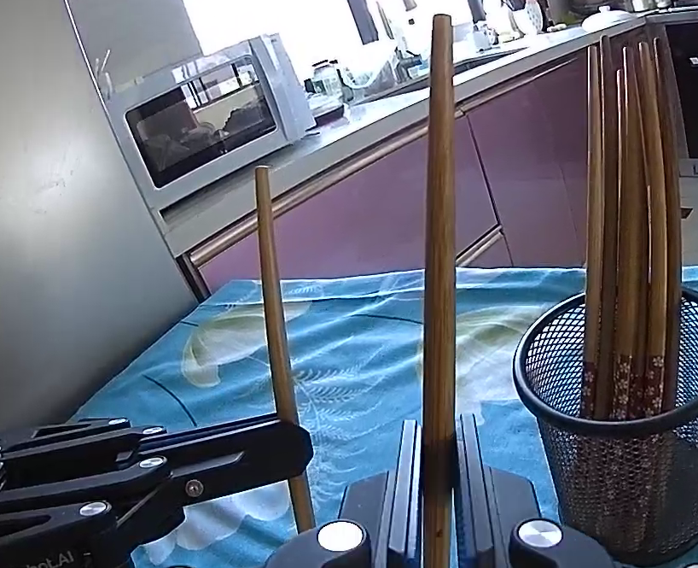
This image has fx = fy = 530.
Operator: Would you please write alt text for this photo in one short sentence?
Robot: Robot grippers hold wooden sticks above a table in a kitchen.
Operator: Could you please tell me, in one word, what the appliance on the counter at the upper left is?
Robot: Microwave
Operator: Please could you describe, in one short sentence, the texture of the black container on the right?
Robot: It has a fine, see-through mesh texture.
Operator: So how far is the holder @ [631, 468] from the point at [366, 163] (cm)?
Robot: 90.8
